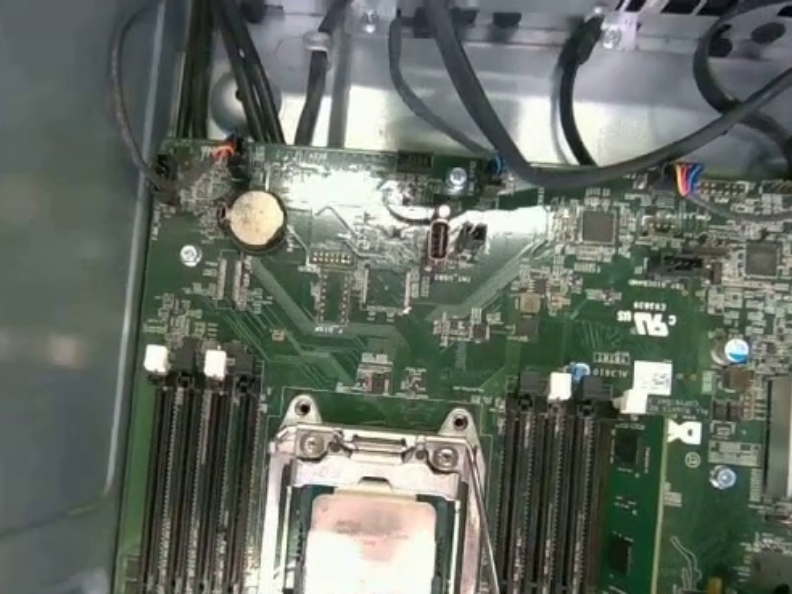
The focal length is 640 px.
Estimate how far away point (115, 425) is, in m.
0.22
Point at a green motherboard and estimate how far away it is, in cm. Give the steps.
Position in the image: (601, 334)
Opposite edges: (130, 426), (763, 464)
Apparent size = sqrt((763 - 130)^2 + (464 - 426)^2) = 634 px
True size: about 22.4 cm
Distance = focal length * true size / apparent size = 640 * 22.4 / 634 = 22.6 cm
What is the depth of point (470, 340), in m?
0.23
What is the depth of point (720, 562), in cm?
22.0
